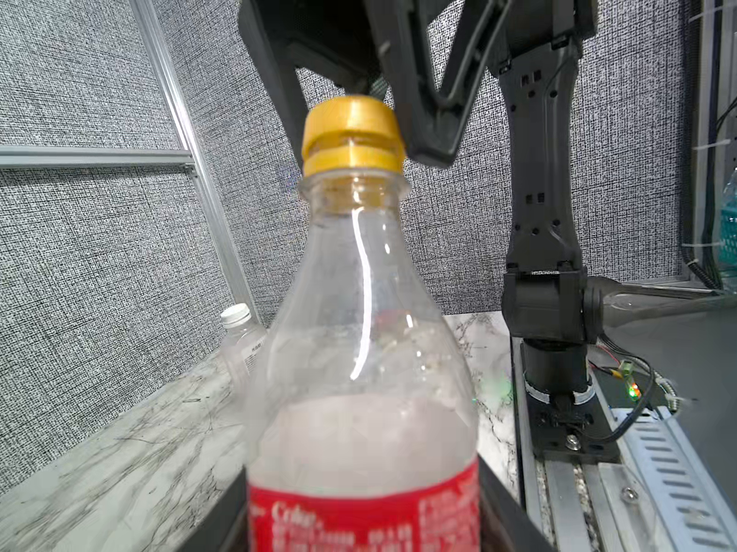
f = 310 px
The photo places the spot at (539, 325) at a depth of 12.5 in.
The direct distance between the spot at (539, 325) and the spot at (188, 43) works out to 34.8 in.
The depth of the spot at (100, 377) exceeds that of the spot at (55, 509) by 7.6 in.
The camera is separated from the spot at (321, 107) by 3.1 in.
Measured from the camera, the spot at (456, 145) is 3.3 in away.
